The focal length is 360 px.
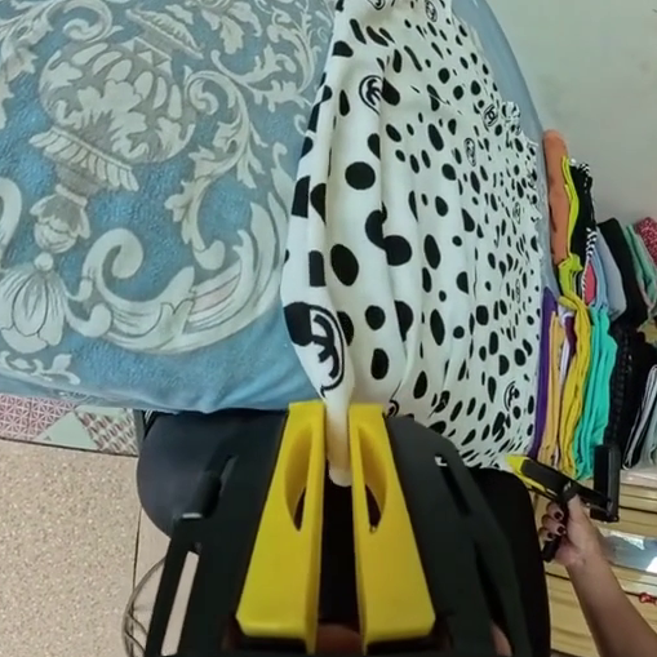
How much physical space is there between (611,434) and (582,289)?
576 millimetres

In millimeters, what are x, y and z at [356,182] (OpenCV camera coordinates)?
(23, -122, 296)

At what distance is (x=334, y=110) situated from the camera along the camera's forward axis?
0.927ft

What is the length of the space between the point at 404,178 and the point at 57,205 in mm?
312

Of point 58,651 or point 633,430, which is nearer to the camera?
point 58,651

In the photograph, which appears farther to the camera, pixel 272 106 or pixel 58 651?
pixel 58 651

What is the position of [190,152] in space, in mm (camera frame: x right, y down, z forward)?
(-80, -108, 200)

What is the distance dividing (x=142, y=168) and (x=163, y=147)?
0.020 meters

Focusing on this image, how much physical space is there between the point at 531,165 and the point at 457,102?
455 millimetres

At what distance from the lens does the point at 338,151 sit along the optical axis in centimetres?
29.2

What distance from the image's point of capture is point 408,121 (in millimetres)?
406

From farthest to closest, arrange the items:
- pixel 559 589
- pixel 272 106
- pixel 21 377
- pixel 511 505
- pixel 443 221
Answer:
pixel 559 589 → pixel 511 505 → pixel 443 221 → pixel 272 106 → pixel 21 377

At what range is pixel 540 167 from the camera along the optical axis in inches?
43.89

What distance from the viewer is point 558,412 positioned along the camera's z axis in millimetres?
858

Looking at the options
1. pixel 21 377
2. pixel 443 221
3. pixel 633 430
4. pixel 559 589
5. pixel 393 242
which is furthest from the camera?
pixel 559 589

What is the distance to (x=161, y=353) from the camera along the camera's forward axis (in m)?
0.194

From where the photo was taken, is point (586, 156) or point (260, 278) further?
point (586, 156)

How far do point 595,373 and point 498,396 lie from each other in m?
0.551

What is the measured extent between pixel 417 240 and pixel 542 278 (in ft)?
2.604

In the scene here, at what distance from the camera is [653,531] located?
139.4 cm

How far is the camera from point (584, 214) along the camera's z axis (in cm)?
106.5

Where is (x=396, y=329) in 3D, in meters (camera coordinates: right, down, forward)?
(0.058, 0.000, 0.306)

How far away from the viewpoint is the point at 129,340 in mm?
178
